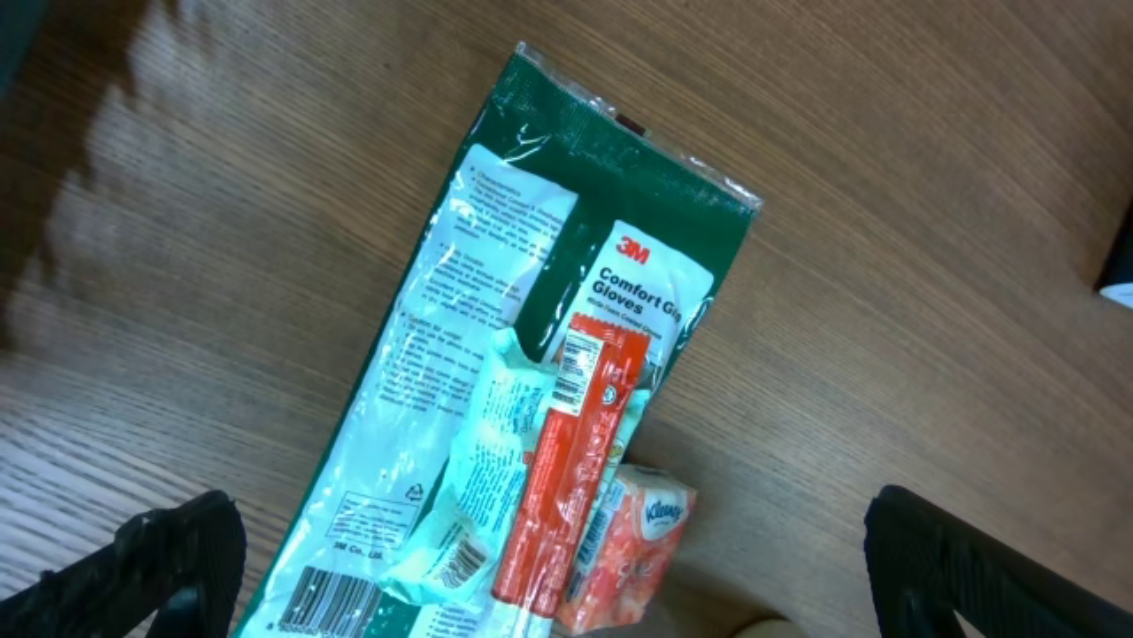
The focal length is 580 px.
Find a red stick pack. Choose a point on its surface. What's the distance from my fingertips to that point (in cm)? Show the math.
Where the fingertips would meet: at (561, 524), depth ≈ 9.5 cm
Red stick pack: at (604, 348), depth ≈ 23.0 cm
Forward = object depth − fingertip depth = 23.0 − 9.5 = 13.5 cm
Right of the fingertips ≈ 1.6 cm
Down from the fingertips ≈ -2.3 cm
Distance = √(forward² + right² + down²) = √(13.5² + 1.6² + (-2.3)²) = 13.8 cm
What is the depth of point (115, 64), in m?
0.22
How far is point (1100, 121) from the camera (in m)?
0.35
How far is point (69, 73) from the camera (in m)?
0.21
